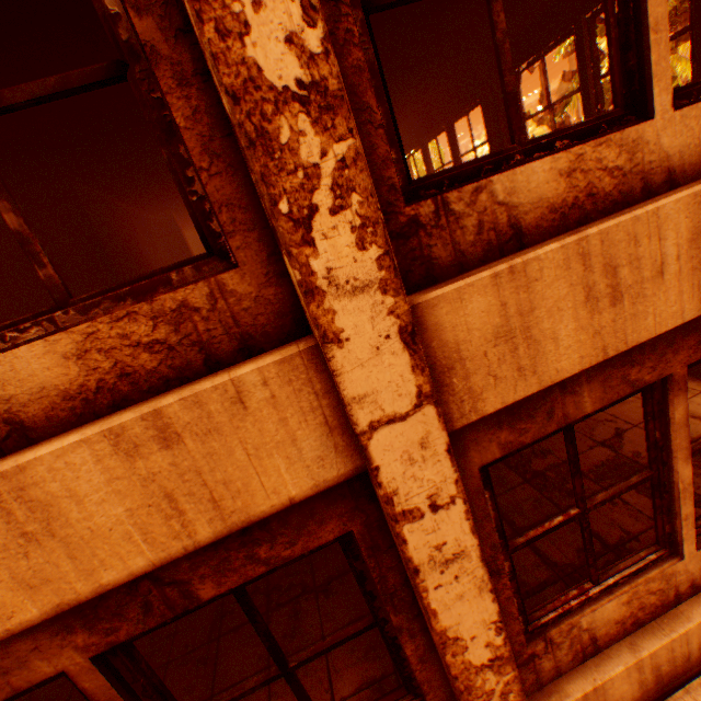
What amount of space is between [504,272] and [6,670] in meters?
2.90

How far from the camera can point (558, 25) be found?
16.2ft

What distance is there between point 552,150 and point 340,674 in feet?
13.7

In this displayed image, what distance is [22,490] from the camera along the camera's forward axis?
1320mm

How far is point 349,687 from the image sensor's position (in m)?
2.95

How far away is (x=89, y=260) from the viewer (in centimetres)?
581

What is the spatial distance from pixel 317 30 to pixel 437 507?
77.8 inches

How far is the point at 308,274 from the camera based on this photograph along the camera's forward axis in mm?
1317

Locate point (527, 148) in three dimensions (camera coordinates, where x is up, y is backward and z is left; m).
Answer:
(0.97, -1.68, -0.85)

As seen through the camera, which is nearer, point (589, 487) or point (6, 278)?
point (589, 487)

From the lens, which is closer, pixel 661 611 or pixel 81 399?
pixel 81 399

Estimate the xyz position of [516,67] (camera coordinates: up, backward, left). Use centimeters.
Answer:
(470, -582, -276)

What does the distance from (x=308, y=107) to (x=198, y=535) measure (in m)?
1.74

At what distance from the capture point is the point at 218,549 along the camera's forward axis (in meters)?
1.71

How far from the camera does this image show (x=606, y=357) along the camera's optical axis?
184cm

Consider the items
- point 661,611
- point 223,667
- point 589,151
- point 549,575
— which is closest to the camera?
point 589,151

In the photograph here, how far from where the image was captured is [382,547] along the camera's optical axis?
76.3 inches

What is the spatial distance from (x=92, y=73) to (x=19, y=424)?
1345 mm

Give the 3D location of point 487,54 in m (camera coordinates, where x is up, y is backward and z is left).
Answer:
(5.14, -6.08, -2.39)

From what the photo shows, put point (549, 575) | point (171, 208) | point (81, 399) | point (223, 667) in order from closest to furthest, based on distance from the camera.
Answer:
point (81, 399)
point (549, 575)
point (223, 667)
point (171, 208)

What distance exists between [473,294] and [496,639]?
2.00 meters

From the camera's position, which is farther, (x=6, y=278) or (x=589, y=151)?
(x=6, y=278)

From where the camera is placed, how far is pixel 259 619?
76.8 inches
